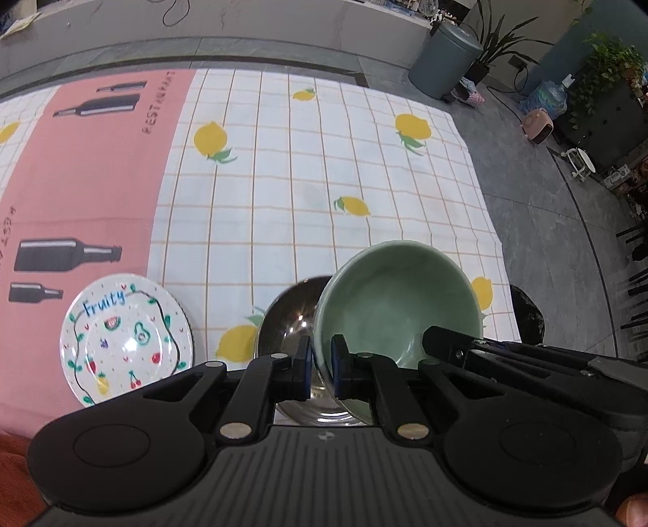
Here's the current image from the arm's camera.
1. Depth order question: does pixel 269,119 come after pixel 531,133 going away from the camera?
no
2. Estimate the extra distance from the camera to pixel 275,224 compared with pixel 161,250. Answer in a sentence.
In this image, pixel 275,224 is behind pixel 161,250 by roughly 5.2 cm.
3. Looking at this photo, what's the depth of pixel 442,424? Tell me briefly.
The camera's distance to pixel 442,424 comes out to 7.1 cm.
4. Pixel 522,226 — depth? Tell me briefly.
The photo places pixel 522,226 at a depth of 119.8 cm.
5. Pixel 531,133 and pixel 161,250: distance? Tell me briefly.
Pixel 531,133 and pixel 161,250 sit about 225.0 cm from each other.
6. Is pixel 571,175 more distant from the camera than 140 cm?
yes
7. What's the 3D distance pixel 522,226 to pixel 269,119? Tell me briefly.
The Euclidean distance from pixel 522,226 to pixel 269,119 measures 128.1 cm.
